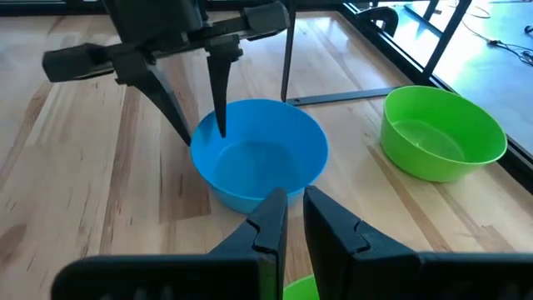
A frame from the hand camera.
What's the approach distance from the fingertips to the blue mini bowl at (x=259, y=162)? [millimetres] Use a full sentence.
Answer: Measured along the approach axis, the fingertips are short of the blue mini bowl at (x=259, y=162) by 161 millimeters.
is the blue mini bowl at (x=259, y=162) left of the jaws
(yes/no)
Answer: Yes.
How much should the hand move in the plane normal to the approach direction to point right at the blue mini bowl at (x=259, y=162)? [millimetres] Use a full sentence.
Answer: To line the gripper up with the blue mini bowl at (x=259, y=162) in its own frame, it should move 23 millimeters to the left and 53 millimeters down.
